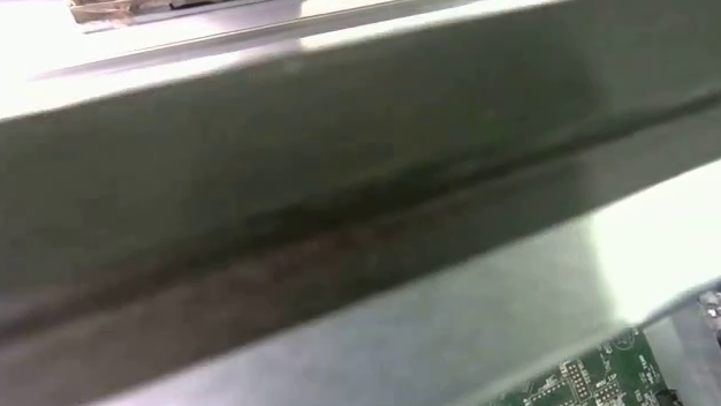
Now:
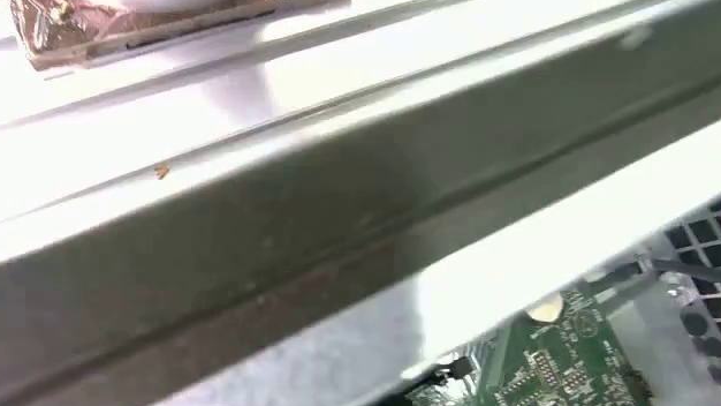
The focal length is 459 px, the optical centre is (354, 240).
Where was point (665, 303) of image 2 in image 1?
[702, 323]
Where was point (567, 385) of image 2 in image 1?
[598, 398]
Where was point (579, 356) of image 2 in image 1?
[613, 369]
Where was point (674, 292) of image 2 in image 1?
[713, 312]
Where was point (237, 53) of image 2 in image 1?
[282, 24]
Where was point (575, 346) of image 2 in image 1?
[609, 358]
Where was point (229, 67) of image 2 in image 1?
[273, 38]
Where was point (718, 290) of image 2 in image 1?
out of view
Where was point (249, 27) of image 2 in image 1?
out of view
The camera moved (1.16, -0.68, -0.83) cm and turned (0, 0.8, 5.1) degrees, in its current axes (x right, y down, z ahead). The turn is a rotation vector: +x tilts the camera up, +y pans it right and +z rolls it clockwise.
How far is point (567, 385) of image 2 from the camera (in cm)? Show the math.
Same point in image 1: (598, 398)
Lens distortion: small
With the camera's turn undone = (598, 398) rotated by (0, -0.8, -5.1) degrees = (603, 375)
Disparity in x = 603 - 567 = 36 px
Pixels from centre = 603 - 354 = 249 px
Depth = (focal length · move right - pixels from centre · move ahead) / disparity = (459 · 1.16 - 249 · (-0.83)) / 36 = (532.44 - (-206.67)) / 36 = 739.11 / 36 = 20.5 cm
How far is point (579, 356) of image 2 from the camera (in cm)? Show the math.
Same point in image 1: (613, 369)
Lens distortion: small
With the camera's turn undone = (613, 369) rotated by (0, -0.8, -5.1) degrees = (615, 345)
Disparity in x = 615 - 579 = 36 px
Pixels from centre = 615 - 354 = 261 px
Depth = (focal length · move right - pixels from centre · move ahead) / disparity = (459 · 1.16 - 261 · (-0.83)) / 36 = (532.44 - (-216.63)) / 36 = 749.07 / 36 = 20.8 cm
